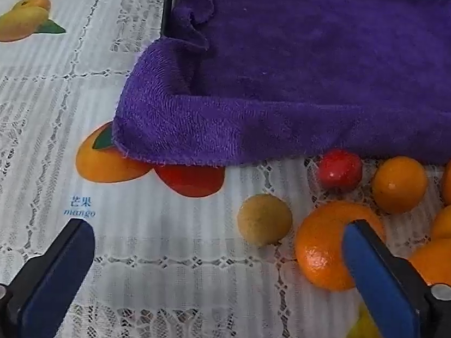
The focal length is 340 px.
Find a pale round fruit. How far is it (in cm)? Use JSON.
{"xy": [263, 216], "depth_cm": 14.7}
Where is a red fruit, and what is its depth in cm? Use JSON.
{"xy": [338, 167], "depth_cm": 16.5}
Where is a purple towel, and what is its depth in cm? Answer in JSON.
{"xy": [290, 53], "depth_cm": 23.6}
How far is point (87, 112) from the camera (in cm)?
19.1
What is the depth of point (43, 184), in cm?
15.9
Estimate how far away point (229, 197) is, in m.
0.170
